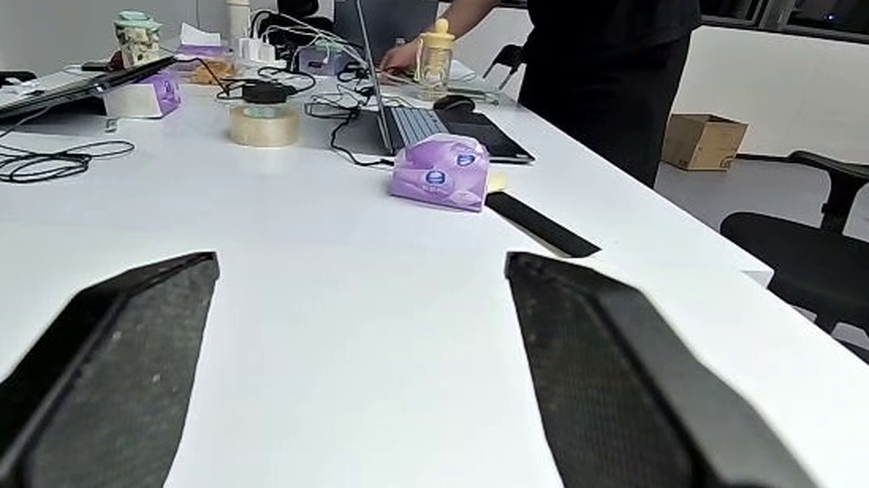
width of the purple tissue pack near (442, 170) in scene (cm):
11
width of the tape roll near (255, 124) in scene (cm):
10
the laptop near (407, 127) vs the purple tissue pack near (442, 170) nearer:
purple tissue pack
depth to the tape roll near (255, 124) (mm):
734
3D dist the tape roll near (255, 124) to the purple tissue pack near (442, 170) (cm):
32
